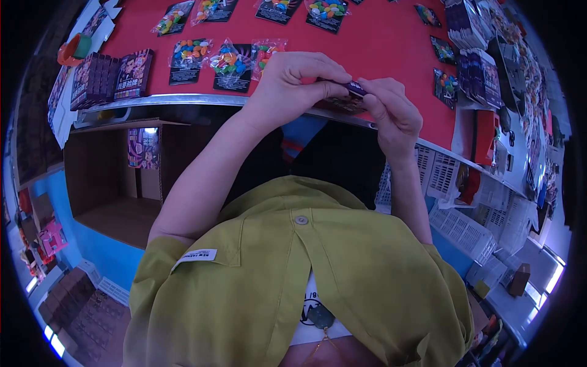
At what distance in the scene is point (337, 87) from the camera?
0.18 meters

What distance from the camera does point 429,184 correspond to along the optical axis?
838 millimetres

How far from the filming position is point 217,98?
25.7 centimetres

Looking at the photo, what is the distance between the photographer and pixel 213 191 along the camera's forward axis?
0.22 m

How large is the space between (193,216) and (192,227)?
1.4 centimetres

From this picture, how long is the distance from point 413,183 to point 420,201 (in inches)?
1.66

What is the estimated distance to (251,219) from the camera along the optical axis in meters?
0.19

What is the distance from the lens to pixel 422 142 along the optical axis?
295 millimetres

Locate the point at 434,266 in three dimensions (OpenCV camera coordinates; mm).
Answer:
(160, 92, 147)

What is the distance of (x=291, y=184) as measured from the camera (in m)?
0.30

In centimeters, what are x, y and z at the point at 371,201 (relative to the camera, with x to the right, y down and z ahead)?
(20.7, 4.6, 44.8)

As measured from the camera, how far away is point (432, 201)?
1079 millimetres

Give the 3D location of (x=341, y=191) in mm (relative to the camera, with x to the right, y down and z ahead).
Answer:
(91, 14, 324)

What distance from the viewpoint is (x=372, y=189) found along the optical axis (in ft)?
1.56
